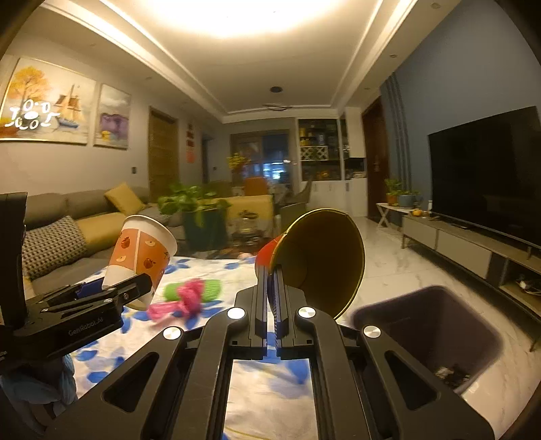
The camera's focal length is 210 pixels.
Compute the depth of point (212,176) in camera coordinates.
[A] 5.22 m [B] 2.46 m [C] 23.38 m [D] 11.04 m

A

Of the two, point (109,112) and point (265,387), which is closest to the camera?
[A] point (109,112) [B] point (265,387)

B

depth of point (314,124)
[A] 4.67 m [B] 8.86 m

A

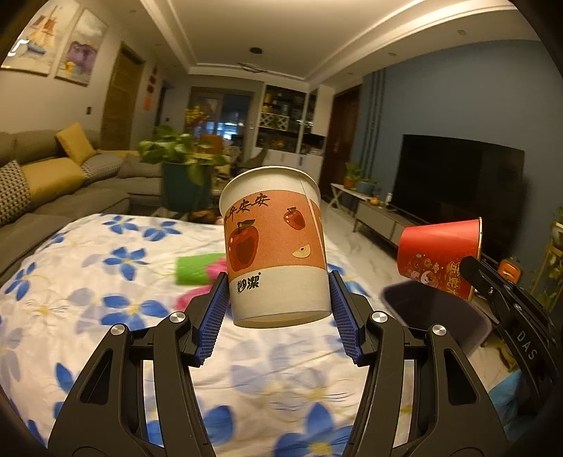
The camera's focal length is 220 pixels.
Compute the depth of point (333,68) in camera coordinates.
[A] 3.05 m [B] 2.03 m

A

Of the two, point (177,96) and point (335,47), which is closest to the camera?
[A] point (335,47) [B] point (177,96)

A

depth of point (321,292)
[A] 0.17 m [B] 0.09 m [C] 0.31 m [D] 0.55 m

B

